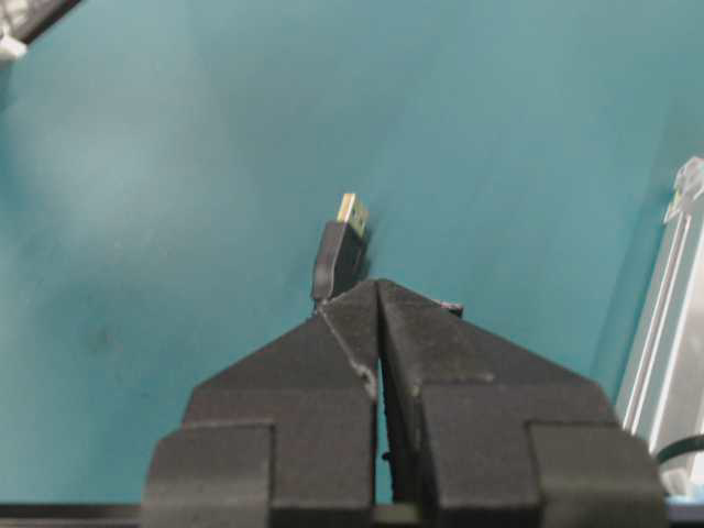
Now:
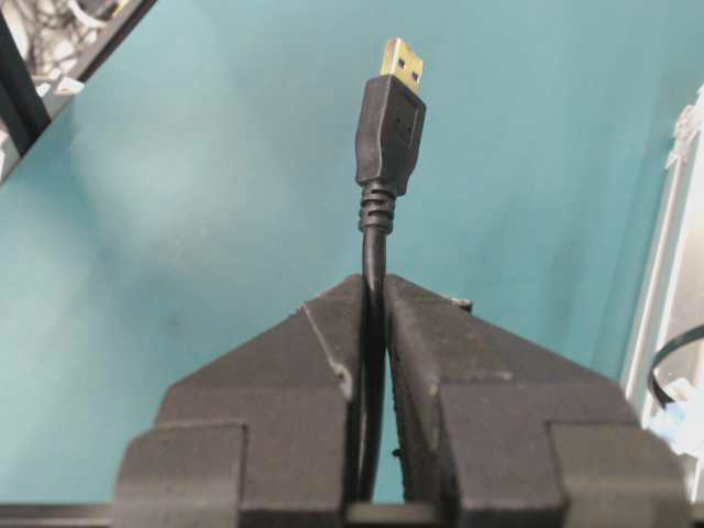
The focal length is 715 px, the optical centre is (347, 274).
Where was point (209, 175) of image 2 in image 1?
[161, 170]
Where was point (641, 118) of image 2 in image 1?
[641, 164]
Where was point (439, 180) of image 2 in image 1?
[420, 207]
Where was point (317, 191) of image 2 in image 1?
[282, 204]
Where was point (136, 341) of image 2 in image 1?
[50, 357]
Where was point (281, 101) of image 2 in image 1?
[252, 97]
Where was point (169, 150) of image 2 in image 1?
[118, 136]
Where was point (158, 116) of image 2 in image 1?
[110, 95]
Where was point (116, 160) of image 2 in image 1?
[53, 140]
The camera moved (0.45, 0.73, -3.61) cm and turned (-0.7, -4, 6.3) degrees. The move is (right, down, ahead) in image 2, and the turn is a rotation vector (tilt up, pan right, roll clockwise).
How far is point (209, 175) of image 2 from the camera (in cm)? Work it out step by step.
Same point in image 1: (161, 170)
Lens distortion: small
Corrected for the turn = (161, 170) rotated by (0.7, 4, -6.3) degrees = (203, 181)
Parallax in x = 203 - 209 = -6 px, too small to triangulate
Depth by eye ≈ 30.5 cm
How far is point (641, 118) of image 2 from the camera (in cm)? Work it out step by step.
Same point in image 1: (641, 164)
Lens distortion: small
Corrected for the turn = (641, 164) rotated by (0.7, 4, -6.3) degrees = (687, 116)
Parallax in x = 687 - 641 = 46 px
Pixels from centre = 687 - 347 = 340 px
Depth = (focal length × move right - pixels from centre × move ahead) / parallax = (715 × 0.45 - 340 × (-3.61)) / 46 = (321.75 - (-1227.4)) / 46 = 1549.15 / 46 = 33.7 cm
